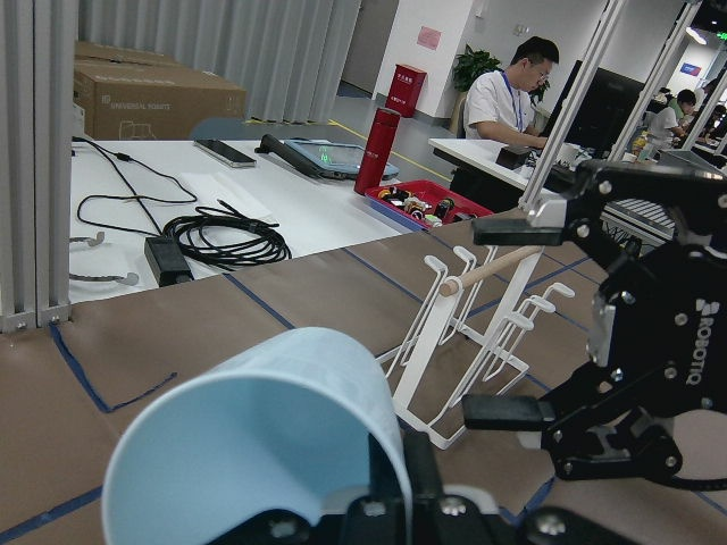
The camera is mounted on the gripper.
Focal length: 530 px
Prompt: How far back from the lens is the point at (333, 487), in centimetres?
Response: 19.9 centimetres

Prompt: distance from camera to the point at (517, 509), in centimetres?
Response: 51.7 centimetres

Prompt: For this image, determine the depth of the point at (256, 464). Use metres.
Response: 0.197 metres

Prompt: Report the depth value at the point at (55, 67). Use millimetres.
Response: 424 millimetres

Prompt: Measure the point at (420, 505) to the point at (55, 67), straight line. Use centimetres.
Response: 45.8 centimetres

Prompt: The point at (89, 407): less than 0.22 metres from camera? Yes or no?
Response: No

